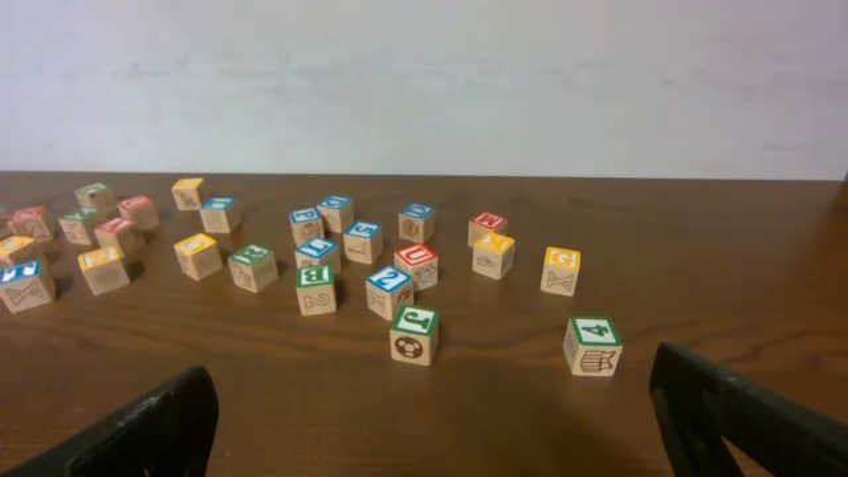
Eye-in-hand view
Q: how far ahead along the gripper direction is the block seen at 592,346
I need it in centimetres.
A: 16.7 centimetres
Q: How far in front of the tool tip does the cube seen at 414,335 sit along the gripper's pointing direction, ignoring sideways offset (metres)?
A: 0.179 metres
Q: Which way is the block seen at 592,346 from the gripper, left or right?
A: right
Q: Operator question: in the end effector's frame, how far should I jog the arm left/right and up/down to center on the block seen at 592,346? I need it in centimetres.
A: right by 11.8 centimetres and down by 12.1 centimetres
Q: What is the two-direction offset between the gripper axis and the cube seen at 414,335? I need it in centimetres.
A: left by 0.5 centimetres and down by 12.1 centimetres
